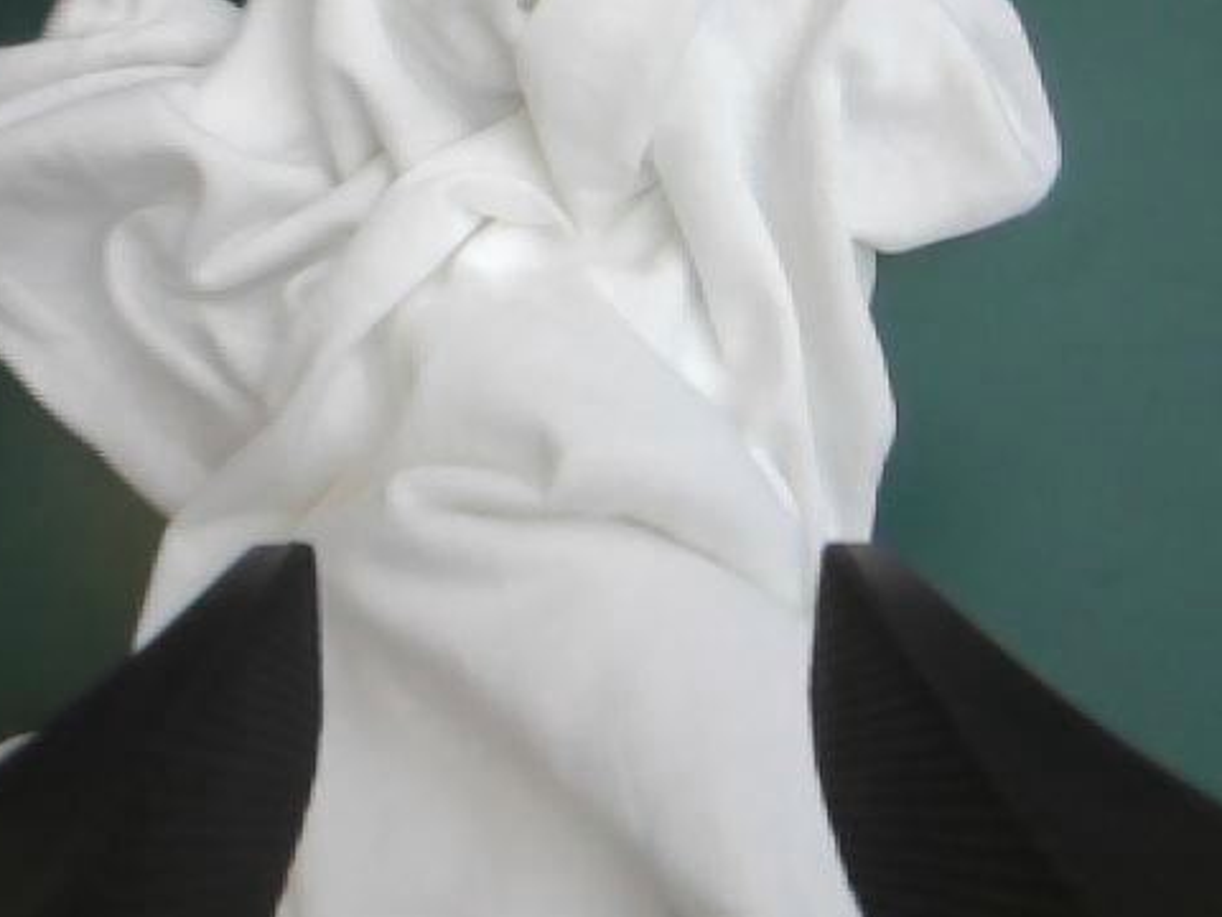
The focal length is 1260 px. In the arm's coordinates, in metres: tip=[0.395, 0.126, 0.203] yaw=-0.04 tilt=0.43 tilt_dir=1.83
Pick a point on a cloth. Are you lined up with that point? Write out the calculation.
Cloth: pixel (446, 263)
Going straight down, the gripper lands at: (643, 513)
Offset right in the image: about -0.035 m
Offset up in the image: about 0.044 m
Image right, in the arm's axes = (cos(yaw), sin(yaw)) = (cos(-0.04), sin(-0.04)) = (0.999, -0.040)
Image up, in the arm's axes = (-sin(yaw), cos(yaw)) = (0.040, 0.999)
Move = offset right * image right + offset up * image up = -0.035 * (0.999, -0.040) + 0.044 * (0.040, 0.999) = (-0.033, 0.045) m
New position = tip + move = (0.395, 0.126) + (-0.033, 0.045) = (0.362, 0.171) m
Distance to move = sqrt((-0.033)^2 + 0.045^2) = 0.056 m
Lined up (within 0.02 m)? 0.056 >= 0.02, so no
